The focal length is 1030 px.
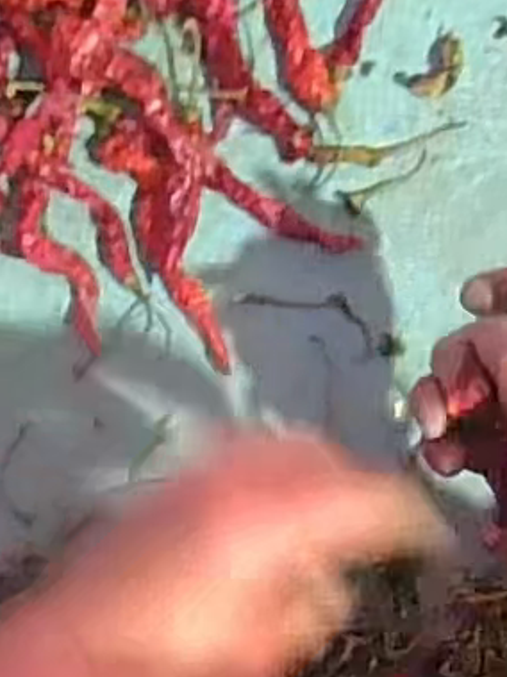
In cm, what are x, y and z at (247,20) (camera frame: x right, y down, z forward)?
(-0.2, -14.2, 47.3)

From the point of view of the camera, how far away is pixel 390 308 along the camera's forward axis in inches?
17.93

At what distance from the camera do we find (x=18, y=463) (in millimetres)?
452

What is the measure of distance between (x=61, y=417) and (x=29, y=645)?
0.600 ft

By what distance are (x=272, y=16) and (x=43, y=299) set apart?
16.1 cm

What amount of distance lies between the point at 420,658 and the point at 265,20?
291 millimetres

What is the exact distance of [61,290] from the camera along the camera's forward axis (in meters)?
0.456

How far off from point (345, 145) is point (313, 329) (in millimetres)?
82

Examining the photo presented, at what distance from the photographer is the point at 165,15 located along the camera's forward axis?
45.9cm

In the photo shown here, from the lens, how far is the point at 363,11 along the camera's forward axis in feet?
1.520

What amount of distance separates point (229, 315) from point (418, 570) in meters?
0.139

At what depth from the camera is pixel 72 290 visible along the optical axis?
0.454 m

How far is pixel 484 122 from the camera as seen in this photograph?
46.7 centimetres

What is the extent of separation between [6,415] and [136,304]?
7.4cm

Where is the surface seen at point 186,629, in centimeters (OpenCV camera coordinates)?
(-1.8, 7.9, 27.5)

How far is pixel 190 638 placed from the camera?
10.83 inches

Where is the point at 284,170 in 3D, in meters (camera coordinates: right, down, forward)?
(0.014, -0.074, 0.465)

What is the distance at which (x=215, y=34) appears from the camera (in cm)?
44.8
